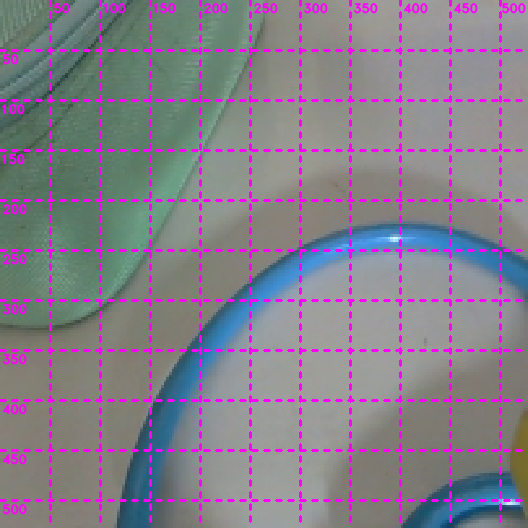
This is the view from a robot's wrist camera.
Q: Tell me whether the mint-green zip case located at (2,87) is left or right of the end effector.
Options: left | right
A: left
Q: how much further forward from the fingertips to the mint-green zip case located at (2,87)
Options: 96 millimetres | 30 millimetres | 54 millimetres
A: 54 millimetres
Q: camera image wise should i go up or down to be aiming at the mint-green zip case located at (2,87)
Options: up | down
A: up
